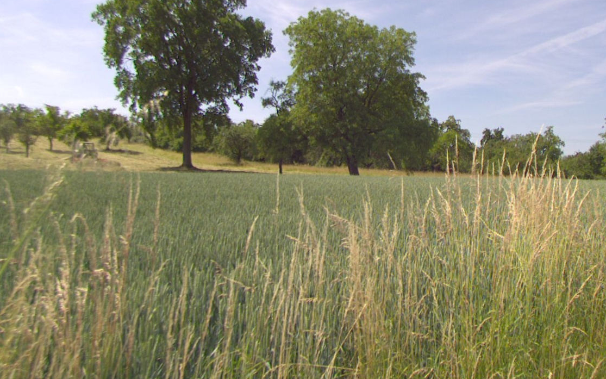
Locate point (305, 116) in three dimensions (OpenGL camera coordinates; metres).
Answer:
(0.32, 5.97, -45.83)

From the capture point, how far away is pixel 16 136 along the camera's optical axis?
82149 mm

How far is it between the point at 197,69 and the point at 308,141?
1528 centimetres

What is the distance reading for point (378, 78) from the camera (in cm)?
4696

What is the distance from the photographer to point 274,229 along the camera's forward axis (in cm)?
570

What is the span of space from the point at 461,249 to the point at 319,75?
41773 millimetres

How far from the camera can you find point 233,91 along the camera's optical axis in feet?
172

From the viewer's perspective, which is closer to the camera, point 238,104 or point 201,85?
point 201,85

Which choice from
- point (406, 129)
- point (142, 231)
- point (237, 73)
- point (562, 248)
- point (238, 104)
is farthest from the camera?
point (238, 104)

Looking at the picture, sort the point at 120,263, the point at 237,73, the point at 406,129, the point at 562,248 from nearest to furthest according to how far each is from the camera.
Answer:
the point at 120,263
the point at 562,248
the point at 406,129
the point at 237,73

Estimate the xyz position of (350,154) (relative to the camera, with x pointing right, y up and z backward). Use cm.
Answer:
(423, 293, -4660)

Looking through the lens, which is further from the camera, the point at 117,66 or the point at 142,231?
the point at 117,66

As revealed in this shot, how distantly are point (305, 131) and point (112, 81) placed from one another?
20651mm

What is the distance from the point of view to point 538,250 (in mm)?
4738

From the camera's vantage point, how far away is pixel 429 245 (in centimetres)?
466

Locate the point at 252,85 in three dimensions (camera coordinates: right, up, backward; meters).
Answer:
(-5.53, 11.27, -61.62)

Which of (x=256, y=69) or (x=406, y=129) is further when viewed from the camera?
(x=256, y=69)

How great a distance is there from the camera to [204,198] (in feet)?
31.0

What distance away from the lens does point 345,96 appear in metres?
44.9

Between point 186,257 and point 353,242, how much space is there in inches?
59.5

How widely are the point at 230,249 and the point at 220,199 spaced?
4.81 metres

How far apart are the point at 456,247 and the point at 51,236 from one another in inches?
136

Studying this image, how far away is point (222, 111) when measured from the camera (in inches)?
2071
